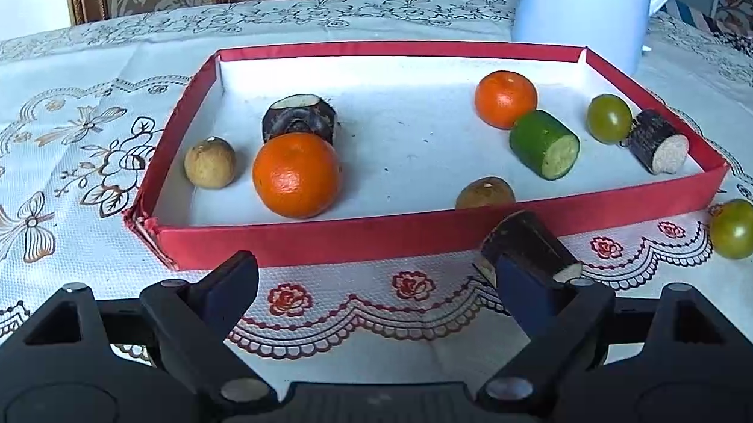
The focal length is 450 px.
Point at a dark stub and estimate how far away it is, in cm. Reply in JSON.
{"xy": [658, 142], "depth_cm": 24.8}
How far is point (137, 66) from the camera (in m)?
0.39
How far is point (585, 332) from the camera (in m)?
0.07
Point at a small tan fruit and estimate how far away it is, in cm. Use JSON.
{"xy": [209, 162], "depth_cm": 22.0}
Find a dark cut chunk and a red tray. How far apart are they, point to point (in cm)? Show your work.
Dark cut chunk: pixel (300, 117), depth ≈ 23.5 cm
Red tray: pixel (443, 234), depth ≈ 19.1 cm
Gap across the image ≈ 8.7 cm
Depth gap = 23.5 - 19.1 = 4.4 cm
Straight-line distance = sqrt(gap across the image^2 + depth gap^2) = sqrt(8.7^2 + 4.4^2) = 9.7 cm
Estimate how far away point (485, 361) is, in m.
0.16
